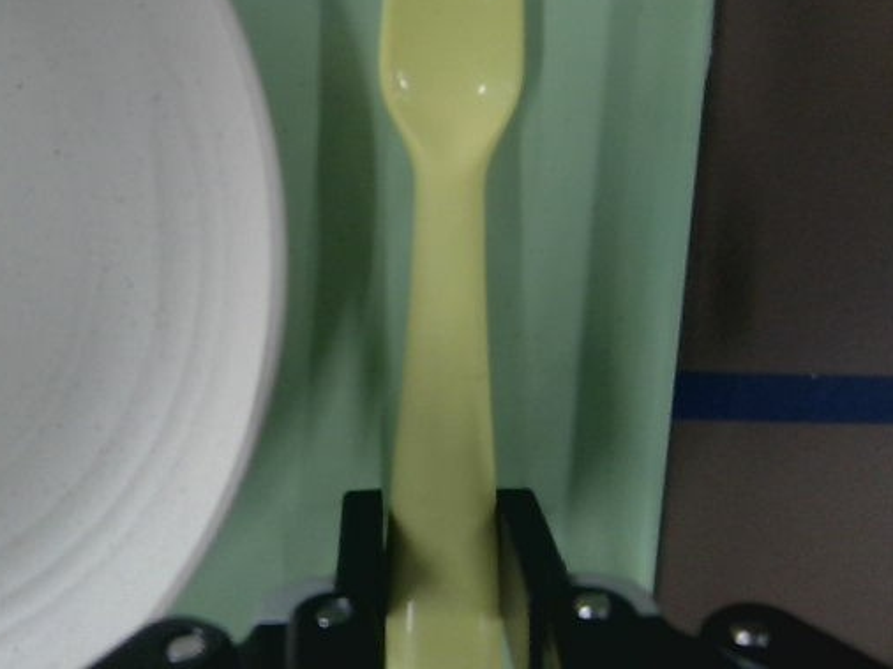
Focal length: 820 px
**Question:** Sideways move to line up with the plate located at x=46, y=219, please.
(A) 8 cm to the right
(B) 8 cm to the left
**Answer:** B

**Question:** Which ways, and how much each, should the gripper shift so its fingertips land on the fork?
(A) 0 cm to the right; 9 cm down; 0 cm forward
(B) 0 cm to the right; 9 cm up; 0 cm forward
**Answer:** B

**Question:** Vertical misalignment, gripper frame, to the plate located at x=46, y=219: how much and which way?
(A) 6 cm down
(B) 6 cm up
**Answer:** B

